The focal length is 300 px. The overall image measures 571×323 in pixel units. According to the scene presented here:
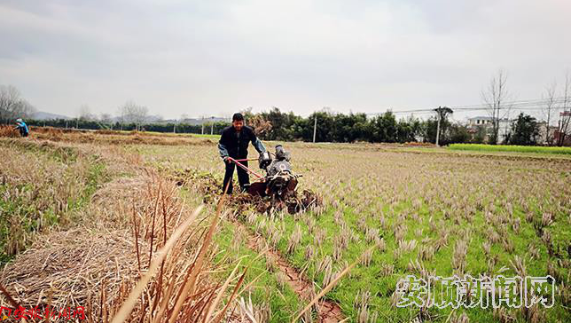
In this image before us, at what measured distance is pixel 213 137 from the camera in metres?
41.4

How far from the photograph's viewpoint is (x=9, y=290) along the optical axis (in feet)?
5.49

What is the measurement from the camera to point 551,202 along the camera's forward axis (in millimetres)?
7040

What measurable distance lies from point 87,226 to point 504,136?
201 ft

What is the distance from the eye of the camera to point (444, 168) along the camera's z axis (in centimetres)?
1572

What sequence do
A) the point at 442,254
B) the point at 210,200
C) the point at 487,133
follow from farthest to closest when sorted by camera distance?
1. the point at 487,133
2. the point at 210,200
3. the point at 442,254

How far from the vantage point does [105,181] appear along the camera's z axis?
6.48 meters

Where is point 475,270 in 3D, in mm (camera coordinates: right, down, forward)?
(2258, 1290, 3534)

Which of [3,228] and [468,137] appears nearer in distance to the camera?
[3,228]

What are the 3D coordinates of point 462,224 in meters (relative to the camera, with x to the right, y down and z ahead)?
(3.20, 1.15, 5.39)

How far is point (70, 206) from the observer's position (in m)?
4.47

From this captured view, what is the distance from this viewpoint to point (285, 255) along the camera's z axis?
388 cm

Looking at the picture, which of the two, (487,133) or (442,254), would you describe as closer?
(442,254)

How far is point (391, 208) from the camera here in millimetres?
6266

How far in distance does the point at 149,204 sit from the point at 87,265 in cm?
186

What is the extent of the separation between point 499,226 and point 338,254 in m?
3.37

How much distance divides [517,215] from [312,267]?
16.6ft

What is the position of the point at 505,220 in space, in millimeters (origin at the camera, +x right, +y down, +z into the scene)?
(4084, 1094, 5518)

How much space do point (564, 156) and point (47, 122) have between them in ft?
262

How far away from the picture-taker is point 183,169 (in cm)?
1037

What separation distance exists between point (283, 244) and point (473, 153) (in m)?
30.9

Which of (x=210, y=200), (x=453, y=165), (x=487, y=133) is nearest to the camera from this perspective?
(x=210, y=200)

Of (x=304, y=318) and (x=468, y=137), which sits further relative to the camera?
(x=468, y=137)
